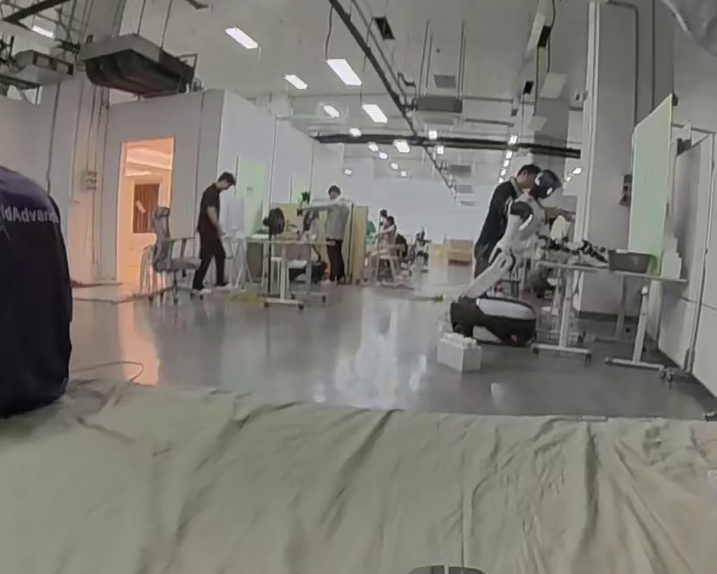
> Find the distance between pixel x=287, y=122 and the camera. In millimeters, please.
around 7516 mm
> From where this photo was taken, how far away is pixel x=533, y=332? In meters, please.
around 3.877 m
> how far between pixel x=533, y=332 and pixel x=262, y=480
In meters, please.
around 3.575 m
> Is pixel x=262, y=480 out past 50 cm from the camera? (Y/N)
Y
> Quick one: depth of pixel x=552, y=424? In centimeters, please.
around 88.3 cm
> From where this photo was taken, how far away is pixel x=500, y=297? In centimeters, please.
around 403.9 cm
